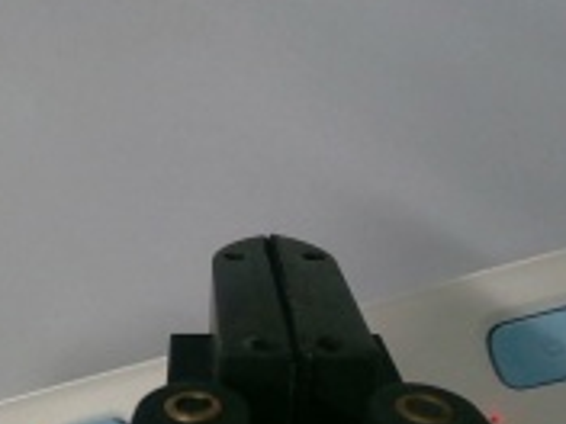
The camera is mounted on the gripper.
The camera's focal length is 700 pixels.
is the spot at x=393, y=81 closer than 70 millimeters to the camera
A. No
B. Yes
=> A. No
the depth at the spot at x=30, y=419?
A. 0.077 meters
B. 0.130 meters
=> B. 0.130 meters
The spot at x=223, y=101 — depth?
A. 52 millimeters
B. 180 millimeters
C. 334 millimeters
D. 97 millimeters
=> B. 180 millimeters
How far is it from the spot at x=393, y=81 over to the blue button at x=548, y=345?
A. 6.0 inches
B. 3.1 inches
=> B. 3.1 inches
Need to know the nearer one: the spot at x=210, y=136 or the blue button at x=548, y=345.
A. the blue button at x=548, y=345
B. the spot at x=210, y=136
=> A. the blue button at x=548, y=345
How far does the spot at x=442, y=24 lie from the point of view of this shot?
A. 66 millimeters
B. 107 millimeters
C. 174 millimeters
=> C. 174 millimeters
